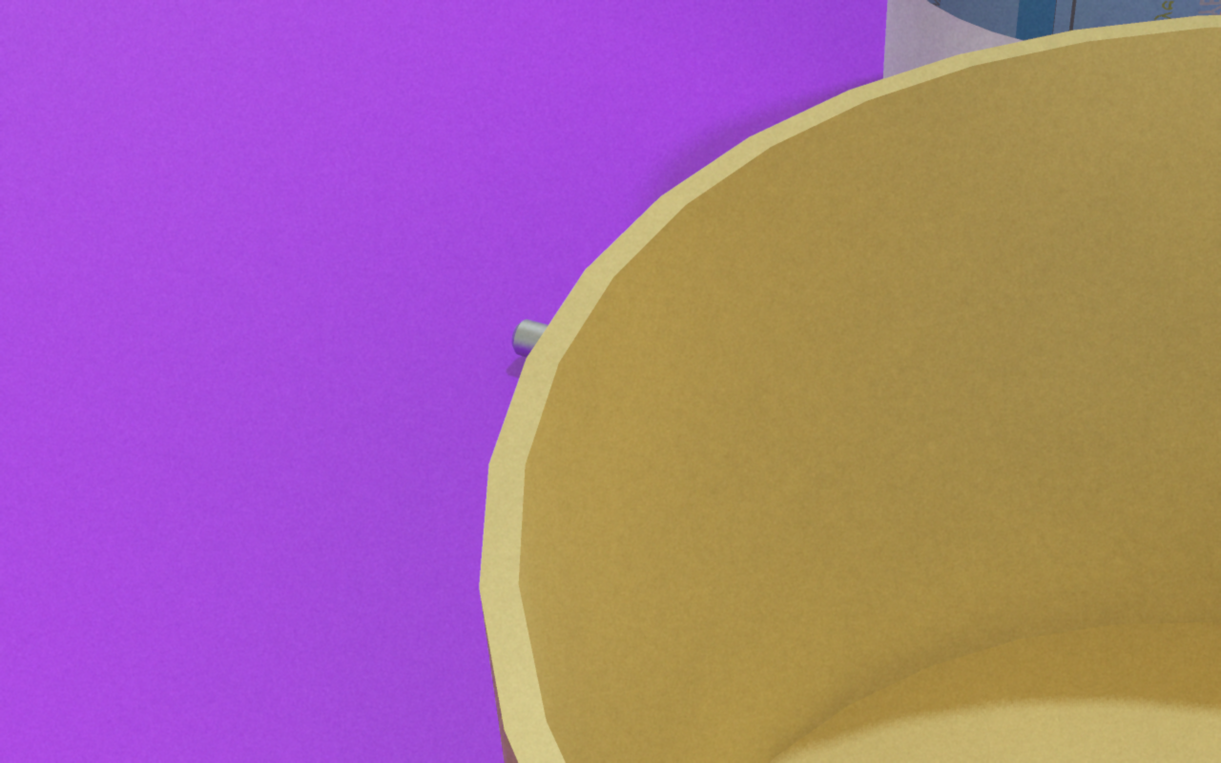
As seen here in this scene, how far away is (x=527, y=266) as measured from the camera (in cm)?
35.2

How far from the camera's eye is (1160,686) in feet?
0.84

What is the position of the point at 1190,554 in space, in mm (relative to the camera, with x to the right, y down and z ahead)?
(79, 24, 258)

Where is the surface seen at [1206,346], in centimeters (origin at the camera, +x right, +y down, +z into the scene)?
(7.5, -0.4, 23.8)

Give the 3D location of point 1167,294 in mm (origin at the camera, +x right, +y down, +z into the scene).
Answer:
(69, -11, 234)

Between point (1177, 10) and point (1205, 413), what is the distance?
0.10 meters

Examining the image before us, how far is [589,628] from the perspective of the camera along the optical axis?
187 mm

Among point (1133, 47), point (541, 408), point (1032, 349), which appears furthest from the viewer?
point (1032, 349)

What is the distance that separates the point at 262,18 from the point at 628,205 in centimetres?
12.2

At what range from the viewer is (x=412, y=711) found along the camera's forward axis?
26.3 cm

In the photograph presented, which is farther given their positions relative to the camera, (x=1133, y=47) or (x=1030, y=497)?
(x=1030, y=497)

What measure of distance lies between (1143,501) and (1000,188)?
0.189ft

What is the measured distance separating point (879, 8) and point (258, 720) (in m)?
0.24

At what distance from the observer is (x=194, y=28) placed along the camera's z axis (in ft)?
1.44

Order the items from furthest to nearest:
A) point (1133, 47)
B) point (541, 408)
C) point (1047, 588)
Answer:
point (1047, 588), point (1133, 47), point (541, 408)

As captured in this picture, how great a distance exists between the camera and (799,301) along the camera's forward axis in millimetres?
210

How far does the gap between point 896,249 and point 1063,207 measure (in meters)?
0.02

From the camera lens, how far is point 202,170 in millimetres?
385

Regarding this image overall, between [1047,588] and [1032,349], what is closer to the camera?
[1032,349]

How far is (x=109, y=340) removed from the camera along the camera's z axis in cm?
33.8

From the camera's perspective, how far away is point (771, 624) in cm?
23.4
